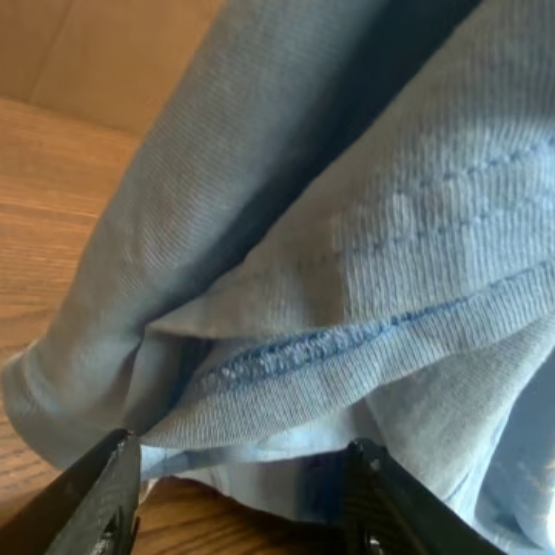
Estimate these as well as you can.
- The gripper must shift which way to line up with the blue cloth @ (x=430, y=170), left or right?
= right
